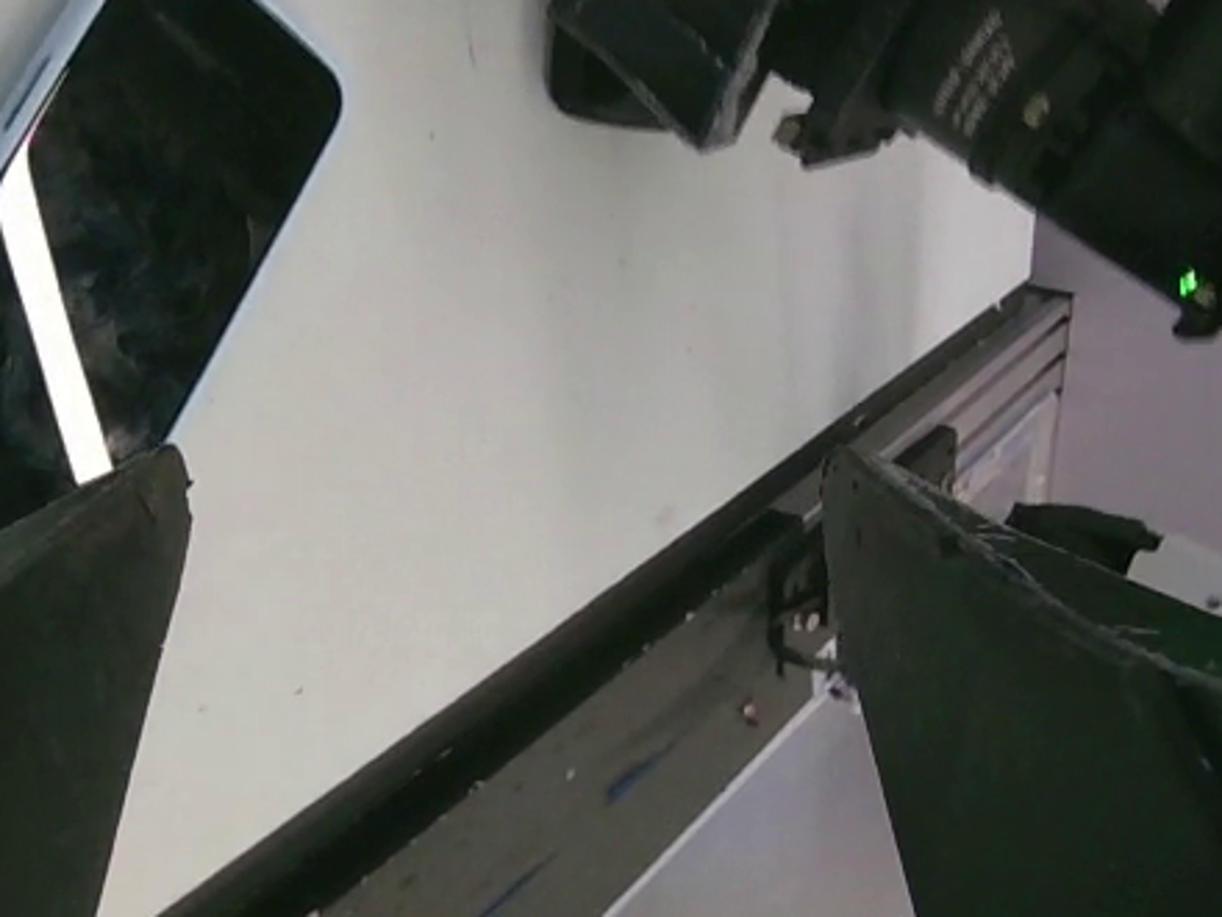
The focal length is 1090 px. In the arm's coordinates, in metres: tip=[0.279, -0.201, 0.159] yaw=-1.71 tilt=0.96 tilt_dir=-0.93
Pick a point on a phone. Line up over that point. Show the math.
Phone: pixel (43, 337)
Spot straight below the gripper: (62, 310)
Error right in the picture ≈ -0.004 m
Error up in the picture ≈ -0.005 m
Picture right, in the arm's axes = (cos(yaw), sin(yaw)) = (cos(-1.71), sin(-1.71)) = (-0.139, -0.990)
Picture up, in the arm's axes = (-sin(yaw), cos(yaw)) = (0.990, -0.139)
Move = error right · picture right + error up · picture up = -0.004 · (-0.139, -0.990) + (-0.005) · (0.990, -0.139) = (-0.004, 0.005) m
Goal = tip + move = (0.279, -0.201) + (-0.004, 0.005) = (0.275, -0.196) m
Length of the move = √((-0.004)² + 0.005²) = 0.006 m
Lined up before moving (within 0.02 m)? 0.006 < 0.02, so yes
